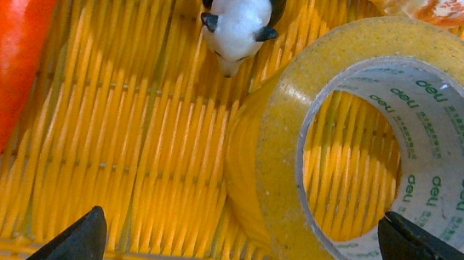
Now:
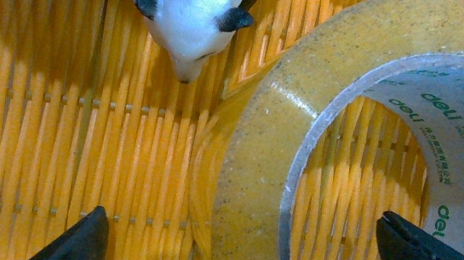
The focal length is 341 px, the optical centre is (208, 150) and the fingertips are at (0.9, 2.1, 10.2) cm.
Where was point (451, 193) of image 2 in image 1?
[416, 164]
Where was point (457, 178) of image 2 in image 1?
[419, 152]
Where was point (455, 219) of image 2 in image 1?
[419, 183]
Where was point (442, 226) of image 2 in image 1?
[410, 190]
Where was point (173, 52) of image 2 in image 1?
[223, 54]
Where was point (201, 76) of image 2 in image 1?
[234, 76]
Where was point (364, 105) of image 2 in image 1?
[352, 101]
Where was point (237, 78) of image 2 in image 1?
[259, 78]
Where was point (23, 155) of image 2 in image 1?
[107, 127]
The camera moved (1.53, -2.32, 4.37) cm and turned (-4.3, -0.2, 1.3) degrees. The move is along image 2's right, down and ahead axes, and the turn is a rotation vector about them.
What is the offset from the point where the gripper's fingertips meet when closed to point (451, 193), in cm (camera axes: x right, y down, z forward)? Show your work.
Same point in image 1: (416, 164)
Lens distortion: small
With the camera's turn undone = (416, 164) rotated by (4.3, 0.2, -1.3) degrees = (418, 134)
Parallax in y = 134 - 193 = -59 px
Pixels from centre = 134 - 150 = -16 px
Depth = (focal length × move down - pixels from centre × move ahead) / parallax = (341 × (-2.32) - (-16) × 4.37) / (-59) = (-791.12 - (-69.92)) / (-59) = -721.2 / (-59) = 12.2 cm
Right of the camera = (x - centre x) × depth / focal length = (451 - 208) × 12.2 / 341 = 8.7 cm
Down from the camera = (y - centre y) × depth / focal length = (193 - 150) × 12.2 / 341 = 1.5 cm
From the fingertips = (right, down, depth) - fingertips = (8.7, 1.5, 12.2) - (0.9, 2.1, 10.2) = (7.8, -0.6, 2.0) cm
Would closing now pinch that exact spot? no
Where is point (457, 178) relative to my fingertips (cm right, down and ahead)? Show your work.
Same point in image 1: (419, 152)
Lens distortion: small
With the camera's turn undone = (419, 152) rotated by (4.3, 0.2, -1.3) degrees = (421, 122)
Parallax in y = 122 - 178 = -56 px
Pixels from centre = 122 - 150 = -28 px
Depth = (focal length × move down - pixels from centre × move ahead) / parallax = (341 × (-2.32) - (-28) × 4.37) / (-56) = (-791.12 - (-122.36)) / (-56) = -668.76 / (-56) = 11.9 cm
Right of the camera = (x - centre x) × depth / focal length = (457 - 208) × 11.9 / 341 = 8.7 cm
Down from the camera = (y - centre y) × depth / focal length = (178 - 150) × 11.9 / 341 = 1.0 cm
From the fingertips = (right, down, depth) - fingertips = (8.7, 1.0, 11.9) - (0.9, 2.1, 10.2) = (7.8, -1.1, 1.7) cm
Would closing now pinch that exact spot? no
